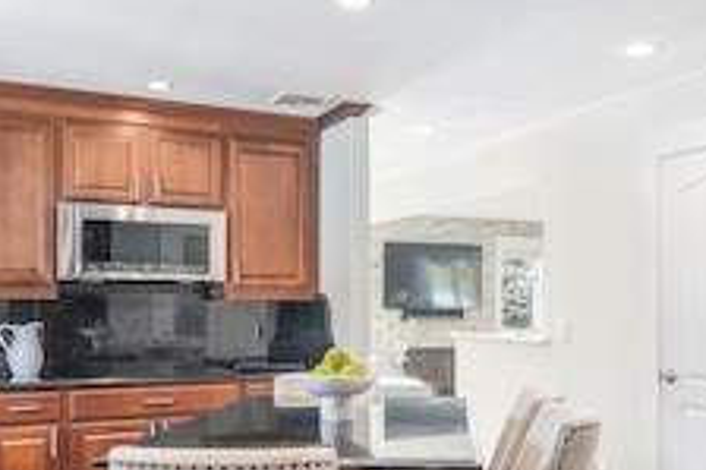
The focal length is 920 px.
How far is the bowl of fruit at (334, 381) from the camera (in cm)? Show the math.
Edges: (316, 399), (359, 359)
True span ≈ 17.8 cm
Span in the image = √((359 - 316)² + (399 - 359)²) = 59 px
Depth = focal length × true span / span in the image = 920 × 17.8 / 59 = 277.6 cm
